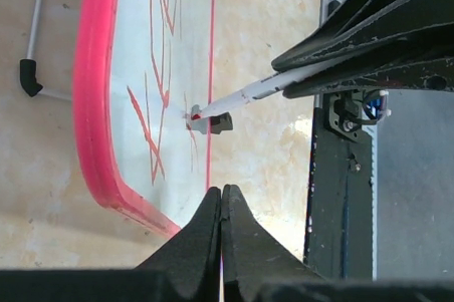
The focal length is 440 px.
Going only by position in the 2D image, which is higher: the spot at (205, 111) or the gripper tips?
The spot at (205, 111)
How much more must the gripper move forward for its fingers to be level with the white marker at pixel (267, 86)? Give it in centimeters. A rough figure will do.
9 cm
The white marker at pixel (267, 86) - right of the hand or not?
Yes
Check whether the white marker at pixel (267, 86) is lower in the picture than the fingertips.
No
